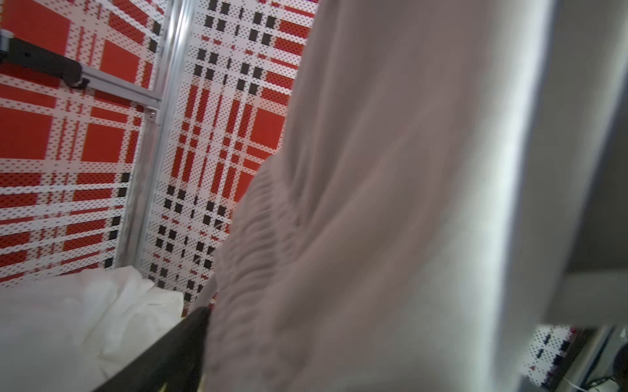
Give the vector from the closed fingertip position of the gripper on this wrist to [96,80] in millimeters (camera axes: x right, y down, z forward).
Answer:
(-367, -228, 271)

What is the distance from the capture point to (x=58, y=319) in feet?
0.83

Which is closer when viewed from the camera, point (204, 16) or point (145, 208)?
point (204, 16)

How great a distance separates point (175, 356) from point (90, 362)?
0.984ft

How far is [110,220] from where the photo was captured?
1.654 feet

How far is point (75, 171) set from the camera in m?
0.41

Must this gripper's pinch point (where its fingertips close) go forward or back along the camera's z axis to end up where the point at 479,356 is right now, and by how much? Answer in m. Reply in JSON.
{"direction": "back", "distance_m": 0.037}

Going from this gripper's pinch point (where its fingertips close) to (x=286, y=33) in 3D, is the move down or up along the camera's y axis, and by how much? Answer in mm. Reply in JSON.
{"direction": "up", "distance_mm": 378}

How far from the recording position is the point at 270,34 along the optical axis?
1.580 feet

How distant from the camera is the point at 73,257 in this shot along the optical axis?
0.46 m

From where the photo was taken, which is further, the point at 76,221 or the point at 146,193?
the point at 146,193

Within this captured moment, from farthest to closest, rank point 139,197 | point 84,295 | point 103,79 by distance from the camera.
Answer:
1. point 139,197
2. point 103,79
3. point 84,295

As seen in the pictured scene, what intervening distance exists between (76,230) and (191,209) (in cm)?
20.6

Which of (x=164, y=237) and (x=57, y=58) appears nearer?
(x=57, y=58)

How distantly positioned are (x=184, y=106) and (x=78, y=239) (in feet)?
1.12

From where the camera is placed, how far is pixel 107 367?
25.2 centimetres

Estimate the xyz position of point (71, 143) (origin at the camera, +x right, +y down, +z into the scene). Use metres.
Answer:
(-0.438, -0.085, 0.390)

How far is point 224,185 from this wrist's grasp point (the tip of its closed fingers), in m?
0.49

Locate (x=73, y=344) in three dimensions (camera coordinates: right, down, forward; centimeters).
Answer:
(-26.8, 15.4, 24.0)

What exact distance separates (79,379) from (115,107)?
16.73 inches

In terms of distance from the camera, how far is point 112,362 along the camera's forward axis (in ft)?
0.85

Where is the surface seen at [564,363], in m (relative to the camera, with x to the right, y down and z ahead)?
(0.526, 0.339, 0.468)

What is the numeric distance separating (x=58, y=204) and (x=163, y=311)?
28.5 cm

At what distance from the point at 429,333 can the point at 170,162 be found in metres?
0.63

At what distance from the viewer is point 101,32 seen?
37.5 centimetres

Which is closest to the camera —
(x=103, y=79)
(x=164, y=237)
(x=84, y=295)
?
(x=84, y=295)

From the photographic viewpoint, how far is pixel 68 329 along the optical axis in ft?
0.81
